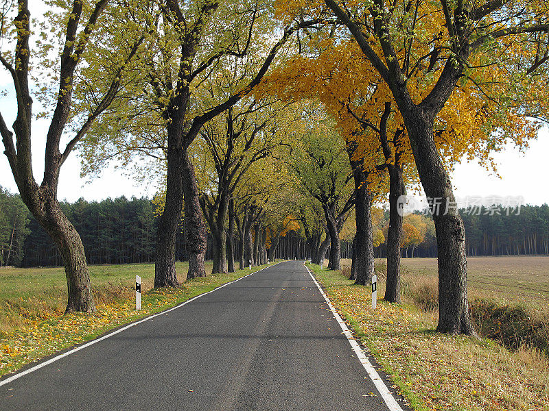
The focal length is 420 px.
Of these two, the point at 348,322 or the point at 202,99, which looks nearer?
the point at 348,322

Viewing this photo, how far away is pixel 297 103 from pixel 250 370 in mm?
22222

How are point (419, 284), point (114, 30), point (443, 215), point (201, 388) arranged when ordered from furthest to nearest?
1. point (419, 284)
2. point (114, 30)
3. point (443, 215)
4. point (201, 388)

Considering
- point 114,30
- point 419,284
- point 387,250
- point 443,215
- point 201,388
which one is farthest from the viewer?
point 419,284

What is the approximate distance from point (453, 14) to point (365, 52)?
6.56 feet

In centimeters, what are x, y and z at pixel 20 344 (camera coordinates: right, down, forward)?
(-460, 253, 756)

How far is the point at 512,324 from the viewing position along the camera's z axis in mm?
12578

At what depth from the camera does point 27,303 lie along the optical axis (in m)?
15.5

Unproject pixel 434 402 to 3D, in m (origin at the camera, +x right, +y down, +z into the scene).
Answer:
(1.82, 2.25, 4.77)

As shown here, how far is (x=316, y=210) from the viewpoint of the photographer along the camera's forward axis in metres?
37.1

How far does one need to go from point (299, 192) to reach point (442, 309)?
87.9 feet

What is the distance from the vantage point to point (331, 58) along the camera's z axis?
40.2ft

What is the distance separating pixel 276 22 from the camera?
51.3 ft

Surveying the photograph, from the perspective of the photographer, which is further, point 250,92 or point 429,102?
point 250,92

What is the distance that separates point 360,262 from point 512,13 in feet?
42.8

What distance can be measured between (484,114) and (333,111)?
15.6 ft

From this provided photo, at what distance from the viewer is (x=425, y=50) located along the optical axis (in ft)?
37.4

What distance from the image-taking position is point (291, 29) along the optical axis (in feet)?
49.0

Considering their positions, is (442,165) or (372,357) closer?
(372,357)

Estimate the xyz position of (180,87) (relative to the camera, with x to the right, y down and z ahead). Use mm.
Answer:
(-3375, -4265, 15047)

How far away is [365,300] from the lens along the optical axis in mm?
14273

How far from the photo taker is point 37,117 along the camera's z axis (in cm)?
1055

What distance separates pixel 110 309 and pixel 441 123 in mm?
11198
